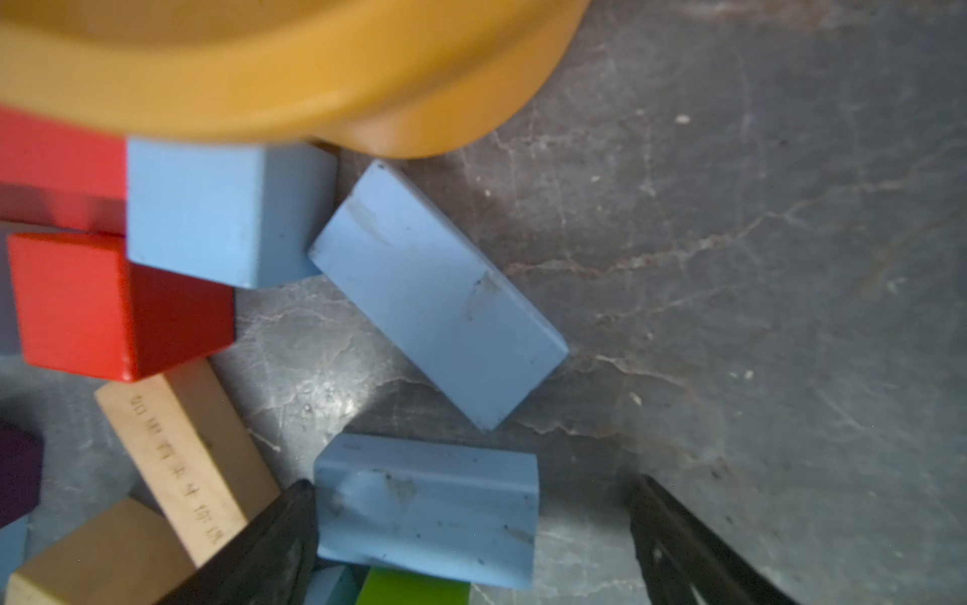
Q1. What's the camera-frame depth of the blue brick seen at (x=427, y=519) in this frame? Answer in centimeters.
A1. roughly 8.8 cm

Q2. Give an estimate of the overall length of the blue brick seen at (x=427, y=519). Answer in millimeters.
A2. roughly 59 mm

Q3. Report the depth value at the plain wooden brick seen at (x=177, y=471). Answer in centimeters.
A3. roughly 9.7 cm

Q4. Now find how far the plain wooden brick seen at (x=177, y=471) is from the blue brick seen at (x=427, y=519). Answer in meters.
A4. roughly 0.074 m

